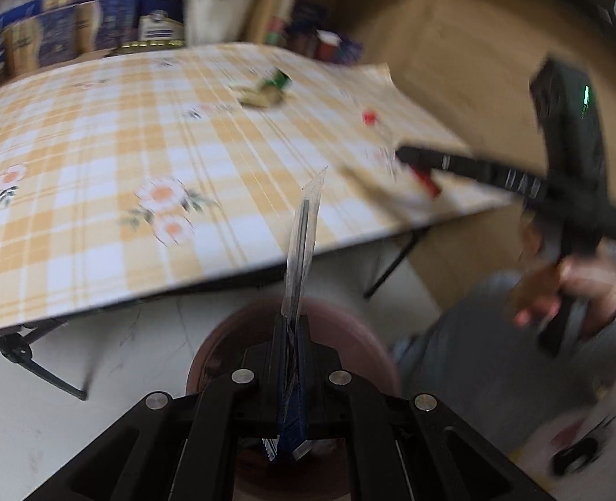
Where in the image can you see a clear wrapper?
(303, 249)

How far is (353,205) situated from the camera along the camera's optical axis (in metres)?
0.256

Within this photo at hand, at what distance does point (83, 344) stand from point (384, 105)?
0.887 meters

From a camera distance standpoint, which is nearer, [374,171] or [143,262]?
[143,262]

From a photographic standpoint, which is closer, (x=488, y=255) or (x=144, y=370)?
(x=144, y=370)

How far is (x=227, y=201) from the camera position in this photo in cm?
20.6

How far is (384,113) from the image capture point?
501 millimetres

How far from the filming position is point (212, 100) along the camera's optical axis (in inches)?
12.09

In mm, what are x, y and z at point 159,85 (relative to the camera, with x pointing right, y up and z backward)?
(-208, 237, -304)

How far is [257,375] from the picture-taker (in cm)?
7.8

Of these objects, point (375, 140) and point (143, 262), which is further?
point (375, 140)

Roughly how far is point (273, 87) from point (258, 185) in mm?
173

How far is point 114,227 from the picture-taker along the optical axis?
0.156 meters

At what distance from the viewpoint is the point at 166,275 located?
0.498 feet

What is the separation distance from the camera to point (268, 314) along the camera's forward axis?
349 mm

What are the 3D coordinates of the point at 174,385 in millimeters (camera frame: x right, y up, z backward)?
(-289, -296, -507)

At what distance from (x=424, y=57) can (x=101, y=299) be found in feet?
3.347

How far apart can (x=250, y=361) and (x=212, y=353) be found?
9.13 inches
